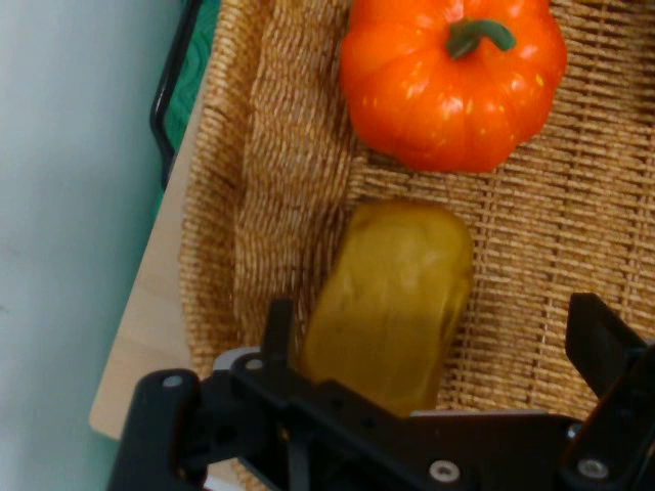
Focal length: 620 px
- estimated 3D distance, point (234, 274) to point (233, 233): 0.6 inches.
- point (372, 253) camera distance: 8.5 inches.
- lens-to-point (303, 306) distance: 10.3 inches.
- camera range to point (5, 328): 15.5 inches.
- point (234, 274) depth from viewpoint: 8.8 inches.
